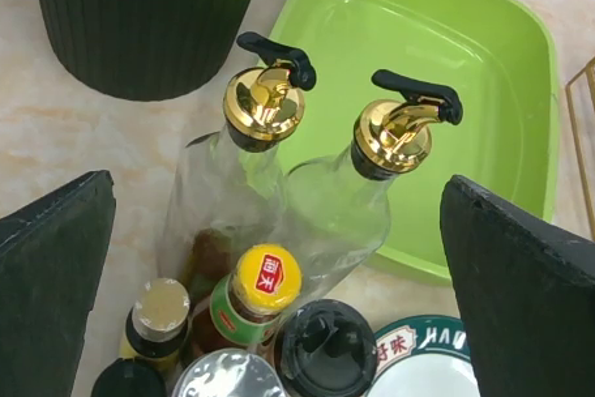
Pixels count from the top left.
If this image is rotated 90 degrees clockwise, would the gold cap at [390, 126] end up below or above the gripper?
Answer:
below
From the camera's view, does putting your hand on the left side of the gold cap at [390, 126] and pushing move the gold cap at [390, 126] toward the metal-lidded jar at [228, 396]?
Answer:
no
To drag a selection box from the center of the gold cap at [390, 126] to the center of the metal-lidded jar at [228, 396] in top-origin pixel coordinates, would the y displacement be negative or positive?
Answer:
positive
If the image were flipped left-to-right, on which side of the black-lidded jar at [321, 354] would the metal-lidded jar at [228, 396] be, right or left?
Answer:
right
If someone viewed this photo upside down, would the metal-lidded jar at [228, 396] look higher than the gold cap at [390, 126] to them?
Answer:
yes
